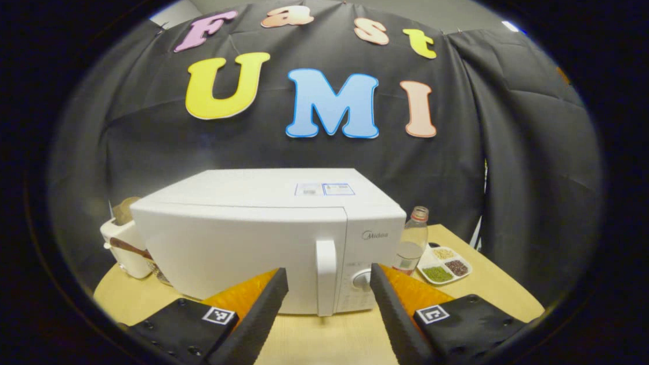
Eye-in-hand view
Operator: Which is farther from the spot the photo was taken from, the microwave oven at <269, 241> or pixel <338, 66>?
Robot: pixel <338, 66>
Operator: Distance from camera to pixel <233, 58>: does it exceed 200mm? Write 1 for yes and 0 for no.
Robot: 1
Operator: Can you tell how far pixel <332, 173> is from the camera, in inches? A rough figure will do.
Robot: around 17in
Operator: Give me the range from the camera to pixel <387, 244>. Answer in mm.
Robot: around 218mm
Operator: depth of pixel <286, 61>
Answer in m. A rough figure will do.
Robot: around 0.59m
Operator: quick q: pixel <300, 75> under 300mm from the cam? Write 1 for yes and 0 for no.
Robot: 0
